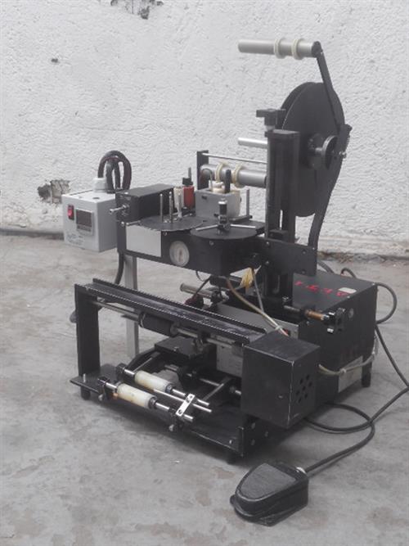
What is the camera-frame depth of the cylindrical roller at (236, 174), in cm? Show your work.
Opposite edges: (199, 170), (266, 181)
Real size across the view ≈ 14.2 cm
Size in pixels = √((266 - 199)² + (181 - 170)²) = 68 px
Focal length ≈ 800 px
Depth = focal length · real size / size in pixels = 800 · 14.2 / 68 = 167.1 cm
